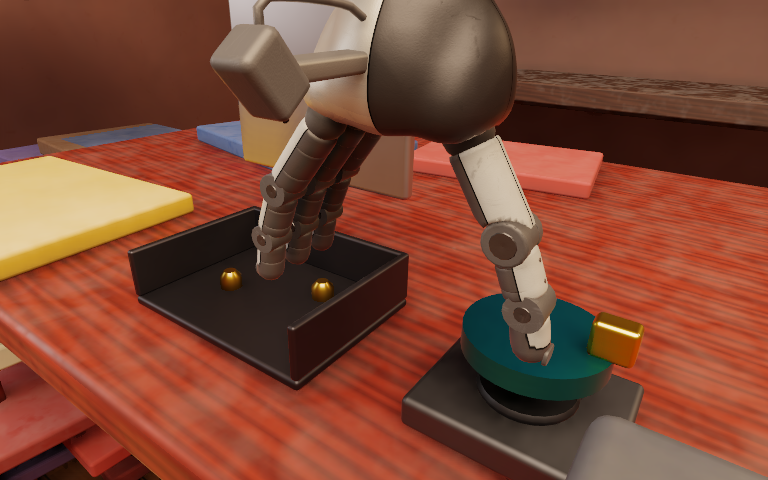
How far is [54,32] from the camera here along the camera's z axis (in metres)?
2.146

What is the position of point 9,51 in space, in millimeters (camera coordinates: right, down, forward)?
(-1550, -780, 2032)

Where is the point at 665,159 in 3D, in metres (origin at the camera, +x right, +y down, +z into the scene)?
(1.197, -0.342, 2.088)

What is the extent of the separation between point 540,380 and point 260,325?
10.15 inches

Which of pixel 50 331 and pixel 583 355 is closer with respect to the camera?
pixel 583 355

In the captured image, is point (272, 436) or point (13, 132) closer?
point (272, 436)

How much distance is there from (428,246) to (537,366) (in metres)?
0.346

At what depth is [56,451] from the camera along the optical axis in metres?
1.023

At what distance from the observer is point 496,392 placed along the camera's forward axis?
0.338 meters

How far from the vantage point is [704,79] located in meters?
1.634

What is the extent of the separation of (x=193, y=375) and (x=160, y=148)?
0.808 m

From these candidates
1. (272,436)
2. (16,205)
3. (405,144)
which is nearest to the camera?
(272,436)

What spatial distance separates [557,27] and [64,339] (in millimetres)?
1900

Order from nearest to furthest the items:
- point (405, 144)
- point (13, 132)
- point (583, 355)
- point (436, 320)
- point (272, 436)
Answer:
1. point (583, 355)
2. point (272, 436)
3. point (405, 144)
4. point (436, 320)
5. point (13, 132)

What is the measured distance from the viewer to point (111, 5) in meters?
2.306

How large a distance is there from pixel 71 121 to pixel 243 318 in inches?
92.48

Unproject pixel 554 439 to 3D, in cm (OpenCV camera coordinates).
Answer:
(10.8, 12.7, 31.2)

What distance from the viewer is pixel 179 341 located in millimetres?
438

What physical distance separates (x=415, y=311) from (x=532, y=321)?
0.910 feet

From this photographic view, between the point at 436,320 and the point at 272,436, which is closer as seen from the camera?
the point at 272,436

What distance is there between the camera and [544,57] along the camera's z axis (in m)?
1.897

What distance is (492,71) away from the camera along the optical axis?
185mm

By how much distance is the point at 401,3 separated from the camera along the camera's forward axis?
0.178 m
